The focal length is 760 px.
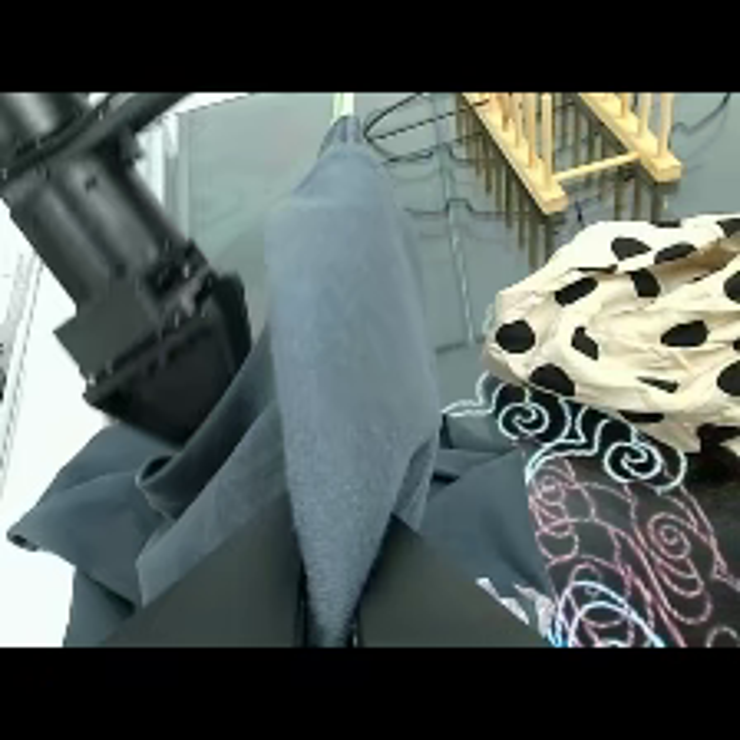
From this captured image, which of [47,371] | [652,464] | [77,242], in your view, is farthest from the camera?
[47,371]

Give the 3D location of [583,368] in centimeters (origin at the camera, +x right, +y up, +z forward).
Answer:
(16.2, 2.6, 47.1)

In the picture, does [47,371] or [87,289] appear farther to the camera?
[47,371]

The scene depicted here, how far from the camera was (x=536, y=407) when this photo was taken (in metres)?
0.507

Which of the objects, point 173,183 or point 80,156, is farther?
point 173,183

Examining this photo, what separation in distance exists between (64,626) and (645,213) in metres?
0.577

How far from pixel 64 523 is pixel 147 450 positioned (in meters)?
0.077

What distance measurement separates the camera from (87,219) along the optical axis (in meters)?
0.324

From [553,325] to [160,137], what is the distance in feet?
2.259

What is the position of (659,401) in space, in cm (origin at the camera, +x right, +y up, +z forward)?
(20.2, 0.5, 45.4)

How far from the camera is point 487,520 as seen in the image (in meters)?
0.447

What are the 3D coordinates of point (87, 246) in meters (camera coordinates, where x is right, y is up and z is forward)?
(-0.100, 0.070, 0.326)

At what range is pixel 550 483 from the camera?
0.462m

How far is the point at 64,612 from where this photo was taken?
0.486m

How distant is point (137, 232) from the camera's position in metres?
0.329

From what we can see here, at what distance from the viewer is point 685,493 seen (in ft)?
1.436

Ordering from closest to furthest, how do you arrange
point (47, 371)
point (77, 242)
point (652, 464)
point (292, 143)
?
1. point (77, 242)
2. point (652, 464)
3. point (47, 371)
4. point (292, 143)

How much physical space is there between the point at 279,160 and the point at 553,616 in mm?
665

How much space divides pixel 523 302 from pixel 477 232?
9.69 inches

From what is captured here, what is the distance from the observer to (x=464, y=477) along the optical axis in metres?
0.462

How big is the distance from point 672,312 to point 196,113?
757mm

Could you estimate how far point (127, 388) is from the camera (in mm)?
341

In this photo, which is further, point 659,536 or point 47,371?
point 47,371
